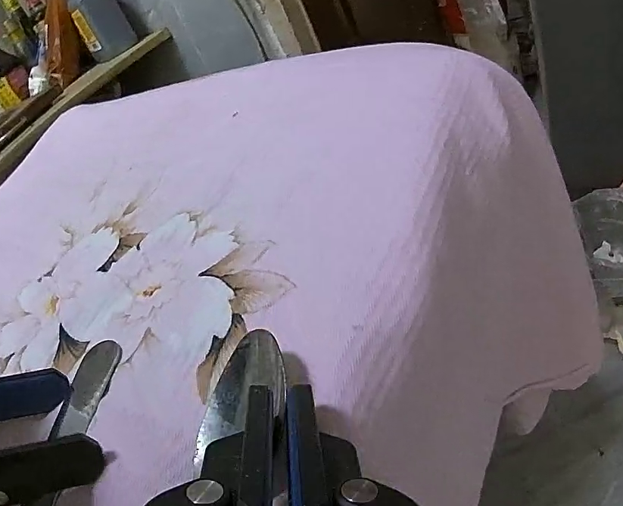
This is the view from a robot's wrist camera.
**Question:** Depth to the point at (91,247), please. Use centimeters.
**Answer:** 25.3 cm or so.

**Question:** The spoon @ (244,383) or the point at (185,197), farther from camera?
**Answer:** That's the point at (185,197).

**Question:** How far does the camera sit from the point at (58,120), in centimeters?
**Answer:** About 47.8 cm.

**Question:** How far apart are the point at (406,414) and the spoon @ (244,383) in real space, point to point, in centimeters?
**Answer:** It comes to 5.3 cm.

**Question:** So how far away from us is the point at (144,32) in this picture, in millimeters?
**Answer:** Looks like 791 mm.

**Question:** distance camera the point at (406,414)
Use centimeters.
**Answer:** Roughly 13.8 cm.

